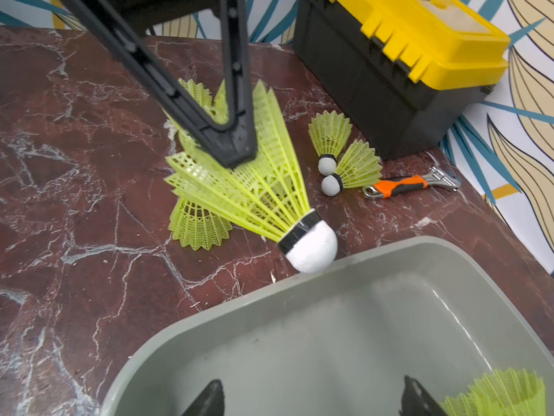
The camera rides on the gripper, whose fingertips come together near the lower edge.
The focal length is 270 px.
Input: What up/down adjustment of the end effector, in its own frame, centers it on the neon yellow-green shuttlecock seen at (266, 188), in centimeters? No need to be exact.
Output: Up 5 centimeters.
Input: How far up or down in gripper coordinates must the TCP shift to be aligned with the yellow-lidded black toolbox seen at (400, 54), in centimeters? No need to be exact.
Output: Up 13 centimeters.
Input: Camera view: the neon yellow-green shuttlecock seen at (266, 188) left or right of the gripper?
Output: Left.
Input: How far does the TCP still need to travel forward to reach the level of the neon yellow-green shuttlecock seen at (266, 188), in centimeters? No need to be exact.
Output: 6 centimeters.
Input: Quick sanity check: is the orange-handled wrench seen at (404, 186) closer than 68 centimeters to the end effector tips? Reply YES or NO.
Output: YES.
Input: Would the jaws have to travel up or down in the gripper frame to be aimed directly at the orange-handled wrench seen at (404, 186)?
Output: Down.
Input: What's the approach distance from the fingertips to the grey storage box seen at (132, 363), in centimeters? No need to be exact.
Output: 5 centimeters.
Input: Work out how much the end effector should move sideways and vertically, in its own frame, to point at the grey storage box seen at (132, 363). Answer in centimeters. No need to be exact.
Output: Left 11 centimeters, then down 5 centimeters.
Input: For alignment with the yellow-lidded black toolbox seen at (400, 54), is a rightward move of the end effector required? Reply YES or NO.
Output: YES.
